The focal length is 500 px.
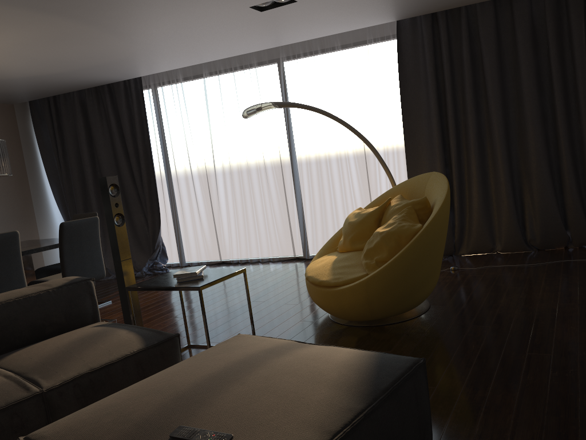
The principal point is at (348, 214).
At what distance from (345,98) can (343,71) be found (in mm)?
306

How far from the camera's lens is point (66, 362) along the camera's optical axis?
2323 mm

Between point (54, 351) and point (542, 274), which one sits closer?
point (54, 351)

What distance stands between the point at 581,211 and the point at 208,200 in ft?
14.7

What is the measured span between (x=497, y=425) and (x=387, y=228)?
5.28 ft

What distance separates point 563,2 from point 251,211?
166 inches

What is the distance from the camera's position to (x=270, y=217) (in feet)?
21.1

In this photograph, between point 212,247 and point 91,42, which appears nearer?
point 91,42

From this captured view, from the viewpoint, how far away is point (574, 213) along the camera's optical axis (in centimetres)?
498

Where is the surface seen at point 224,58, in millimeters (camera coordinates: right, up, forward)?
(-1415, 1793, 5763)

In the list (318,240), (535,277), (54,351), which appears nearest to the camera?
(54,351)

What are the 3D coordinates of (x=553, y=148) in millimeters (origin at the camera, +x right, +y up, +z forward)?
(2045, 660, 5012)

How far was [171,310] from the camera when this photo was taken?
4.68m

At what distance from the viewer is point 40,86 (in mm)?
6063

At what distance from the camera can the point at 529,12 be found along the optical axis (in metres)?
4.76

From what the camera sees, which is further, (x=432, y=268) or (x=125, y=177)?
(x=125, y=177)

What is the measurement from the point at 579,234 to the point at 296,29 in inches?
136

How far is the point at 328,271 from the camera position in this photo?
3643 millimetres

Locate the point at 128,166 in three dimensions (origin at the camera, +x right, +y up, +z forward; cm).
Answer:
(-298, 66, 683)

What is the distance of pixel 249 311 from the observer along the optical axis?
3340mm

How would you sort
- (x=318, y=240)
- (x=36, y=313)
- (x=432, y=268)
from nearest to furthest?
(x=36, y=313), (x=432, y=268), (x=318, y=240)

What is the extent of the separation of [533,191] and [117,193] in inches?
149

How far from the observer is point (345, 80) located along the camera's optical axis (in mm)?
5827
